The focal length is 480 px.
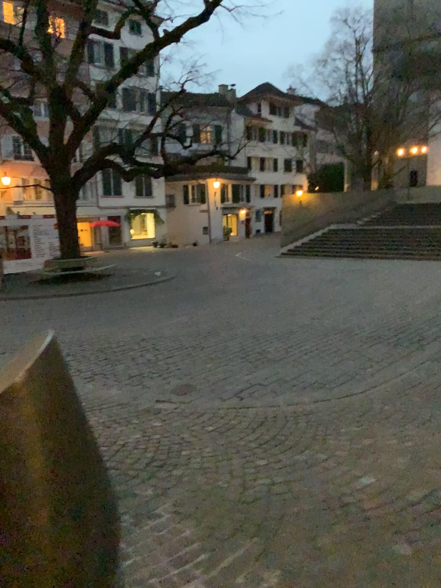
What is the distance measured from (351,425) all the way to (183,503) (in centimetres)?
186

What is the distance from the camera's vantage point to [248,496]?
293 cm

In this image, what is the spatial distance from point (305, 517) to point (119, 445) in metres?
1.65

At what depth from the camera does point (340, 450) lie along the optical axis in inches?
142

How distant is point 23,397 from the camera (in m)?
1.62

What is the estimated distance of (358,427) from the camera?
4074mm

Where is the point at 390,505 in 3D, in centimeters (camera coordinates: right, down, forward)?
(97, 123, 275)

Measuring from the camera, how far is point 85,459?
6.07ft

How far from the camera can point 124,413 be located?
15.0ft

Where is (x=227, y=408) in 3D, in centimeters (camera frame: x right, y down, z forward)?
(8, 119, 477)

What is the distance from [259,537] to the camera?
8.16ft

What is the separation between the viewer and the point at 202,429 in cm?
415

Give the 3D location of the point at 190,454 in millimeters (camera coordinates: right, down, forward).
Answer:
(-213, 1235, 3578)

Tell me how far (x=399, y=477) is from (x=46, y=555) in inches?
90.8

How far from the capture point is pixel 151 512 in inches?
108
